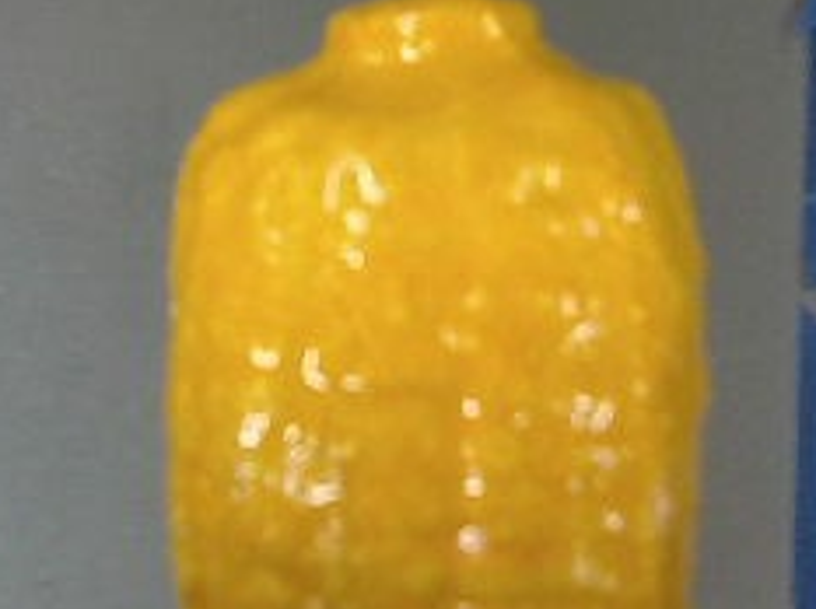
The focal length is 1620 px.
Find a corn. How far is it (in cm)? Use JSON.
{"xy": [436, 397], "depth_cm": 11.6}
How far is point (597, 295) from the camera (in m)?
0.12
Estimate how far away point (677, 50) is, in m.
0.29
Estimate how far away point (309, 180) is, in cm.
12.3
